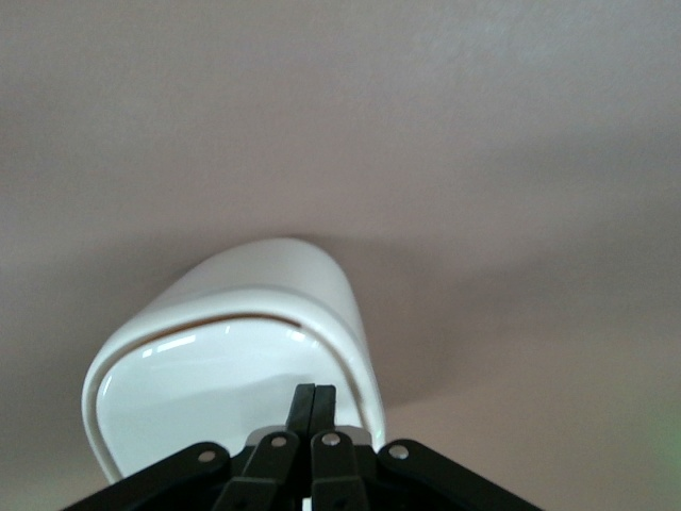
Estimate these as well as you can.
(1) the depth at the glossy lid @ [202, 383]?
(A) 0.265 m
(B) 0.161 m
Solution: B
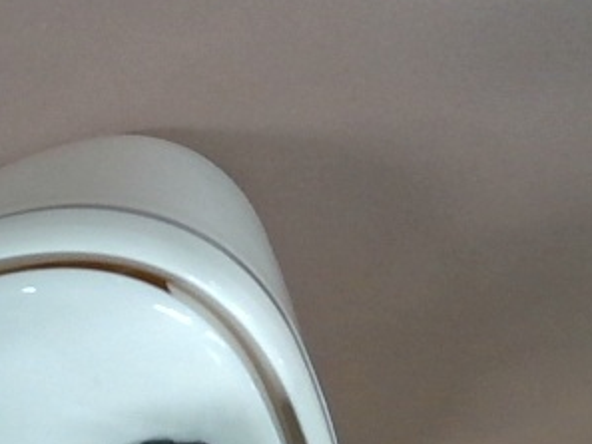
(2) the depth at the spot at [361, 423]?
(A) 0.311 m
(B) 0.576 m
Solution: A
